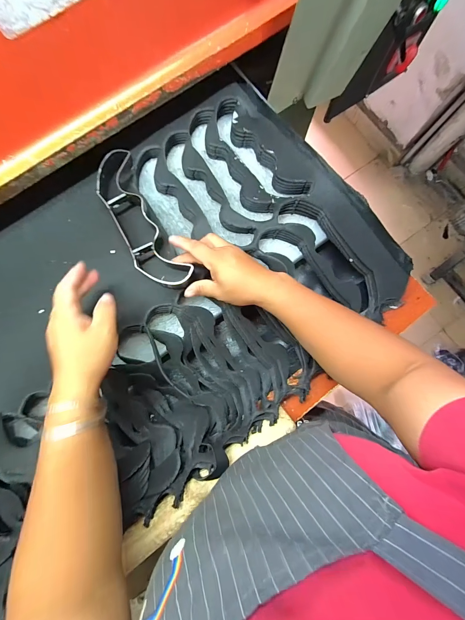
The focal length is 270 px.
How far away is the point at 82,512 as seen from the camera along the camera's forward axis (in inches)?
10.20

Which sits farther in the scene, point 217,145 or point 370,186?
point 370,186

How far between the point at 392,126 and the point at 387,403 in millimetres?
1694

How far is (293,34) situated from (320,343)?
44.3 cm

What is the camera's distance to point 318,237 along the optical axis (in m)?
0.443

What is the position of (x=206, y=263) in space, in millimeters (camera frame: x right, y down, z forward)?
(-33, -61, 352)

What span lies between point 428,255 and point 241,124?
1509 mm

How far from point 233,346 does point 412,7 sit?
682 mm

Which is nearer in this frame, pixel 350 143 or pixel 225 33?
pixel 225 33

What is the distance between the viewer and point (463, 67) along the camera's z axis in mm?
1044

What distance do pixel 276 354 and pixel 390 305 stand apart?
20.4 cm

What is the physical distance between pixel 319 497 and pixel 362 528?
37mm

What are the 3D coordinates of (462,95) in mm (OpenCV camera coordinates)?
(989, -923, 1160)

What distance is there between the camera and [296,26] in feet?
1.238

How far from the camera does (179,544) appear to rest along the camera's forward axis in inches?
9.14

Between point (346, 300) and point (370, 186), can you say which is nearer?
point (346, 300)

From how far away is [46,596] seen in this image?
0.744 ft

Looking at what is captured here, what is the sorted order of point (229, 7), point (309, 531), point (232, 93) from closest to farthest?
1. point (309, 531)
2. point (229, 7)
3. point (232, 93)

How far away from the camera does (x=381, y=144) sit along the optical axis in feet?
4.976

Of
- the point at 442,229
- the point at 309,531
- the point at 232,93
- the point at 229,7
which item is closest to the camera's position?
the point at 309,531

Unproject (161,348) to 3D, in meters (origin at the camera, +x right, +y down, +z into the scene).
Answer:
(-0.109, 0.059, 0.417)

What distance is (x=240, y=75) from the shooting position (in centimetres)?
46.2

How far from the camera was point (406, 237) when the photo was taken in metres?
1.557
